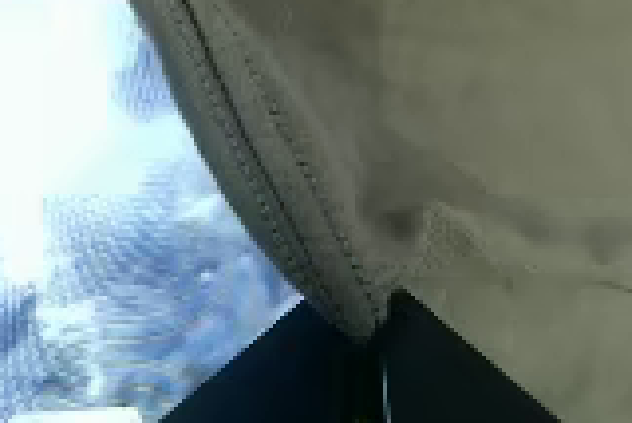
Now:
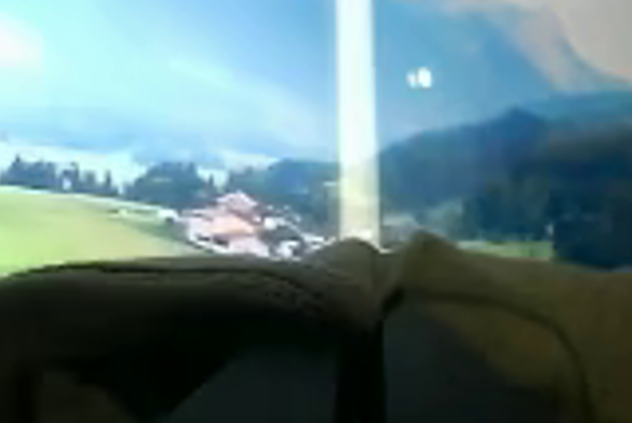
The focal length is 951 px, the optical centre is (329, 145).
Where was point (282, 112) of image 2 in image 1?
out of view
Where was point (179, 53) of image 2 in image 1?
out of view
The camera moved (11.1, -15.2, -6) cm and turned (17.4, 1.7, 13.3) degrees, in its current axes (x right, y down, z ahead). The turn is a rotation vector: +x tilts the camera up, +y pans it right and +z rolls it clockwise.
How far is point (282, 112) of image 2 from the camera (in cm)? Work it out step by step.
In image 1: out of view, so can't triangulate
Depth by eye ~ 41.6 cm
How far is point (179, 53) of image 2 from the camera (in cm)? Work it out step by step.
In image 1: out of view, so can't triangulate
Depth by eye ~ 38.4 cm
